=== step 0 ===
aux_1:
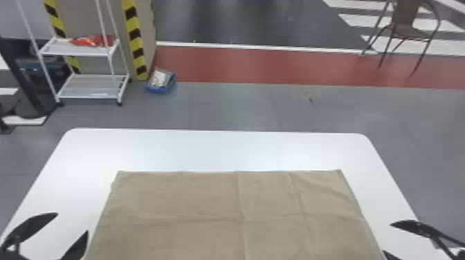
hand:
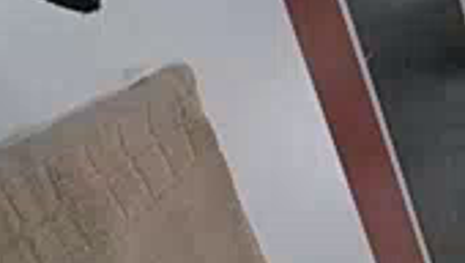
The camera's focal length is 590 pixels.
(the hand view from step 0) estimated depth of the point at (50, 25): 356 mm
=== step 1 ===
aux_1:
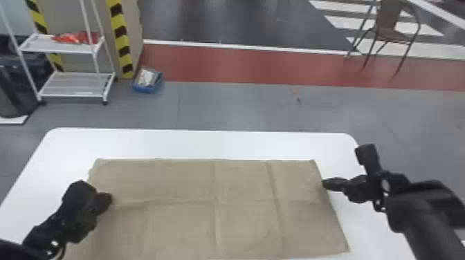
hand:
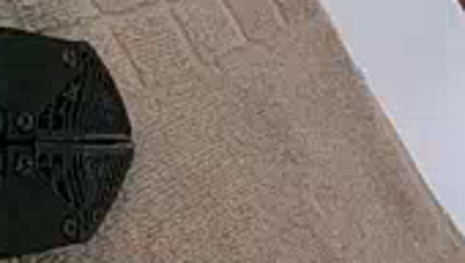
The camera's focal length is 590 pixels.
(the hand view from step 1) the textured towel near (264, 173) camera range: 245 mm
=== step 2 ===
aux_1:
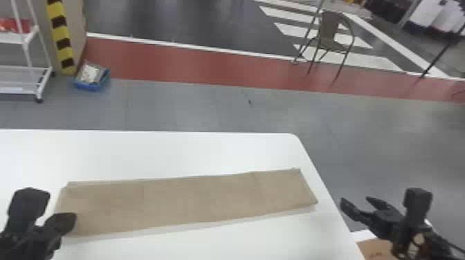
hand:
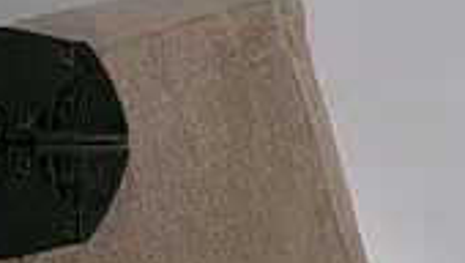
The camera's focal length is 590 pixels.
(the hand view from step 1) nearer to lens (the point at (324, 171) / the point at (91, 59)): The point at (91, 59)
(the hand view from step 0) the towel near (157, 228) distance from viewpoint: 385 mm
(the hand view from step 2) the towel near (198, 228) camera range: 241 mm
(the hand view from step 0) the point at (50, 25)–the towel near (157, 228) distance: 136 mm
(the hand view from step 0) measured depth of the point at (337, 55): 2891 mm
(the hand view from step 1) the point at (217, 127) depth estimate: 239 mm
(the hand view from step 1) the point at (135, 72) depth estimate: 225 mm
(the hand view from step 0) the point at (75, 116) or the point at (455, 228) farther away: The point at (455, 228)
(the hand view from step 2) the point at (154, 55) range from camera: 235 mm
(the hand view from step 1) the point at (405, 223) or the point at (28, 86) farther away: The point at (405, 223)
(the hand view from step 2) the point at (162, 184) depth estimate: 234 mm
